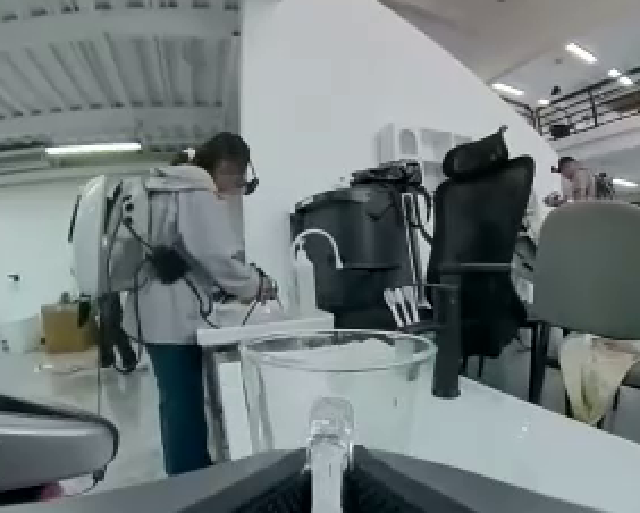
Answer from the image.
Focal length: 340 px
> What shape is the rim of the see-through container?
Its rim is round.
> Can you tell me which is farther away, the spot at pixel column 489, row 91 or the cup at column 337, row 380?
spot at pixel column 489, row 91
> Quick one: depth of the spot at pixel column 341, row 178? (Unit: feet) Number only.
9.7
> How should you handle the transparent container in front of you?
Gently, since it may break.
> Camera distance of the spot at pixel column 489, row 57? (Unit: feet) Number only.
20.7
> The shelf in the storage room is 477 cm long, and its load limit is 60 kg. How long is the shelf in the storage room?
477 cm
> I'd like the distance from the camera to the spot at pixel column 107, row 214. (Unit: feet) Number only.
3.6
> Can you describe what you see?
A clear container sits on a white table close to the gripper, with a person wearing a backpack-like device standing at the left and office chairs at the right of a bright, open indoor space.
